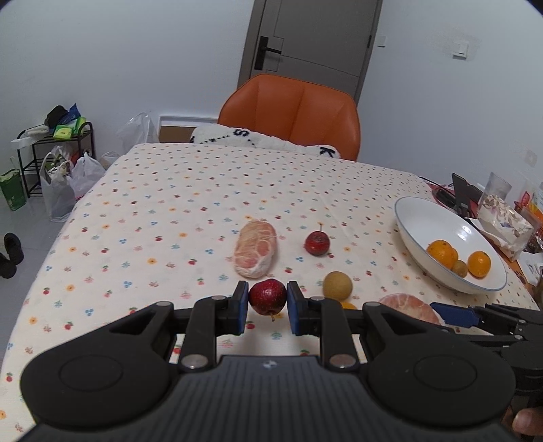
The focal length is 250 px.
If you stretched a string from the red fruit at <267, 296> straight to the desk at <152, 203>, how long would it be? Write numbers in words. Twenty-one centimetres.
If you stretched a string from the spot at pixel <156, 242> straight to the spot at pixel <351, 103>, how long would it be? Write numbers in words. Seventy-six centimetres.
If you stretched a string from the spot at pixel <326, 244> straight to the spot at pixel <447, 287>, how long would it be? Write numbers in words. Seventeen centimetres.
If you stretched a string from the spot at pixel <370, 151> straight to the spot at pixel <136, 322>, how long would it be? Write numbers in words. One hundred seventy-two centimetres.
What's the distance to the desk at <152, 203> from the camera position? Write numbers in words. Twenty-eight centimetres.
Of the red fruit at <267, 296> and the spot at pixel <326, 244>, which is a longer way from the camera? The spot at pixel <326, 244>.
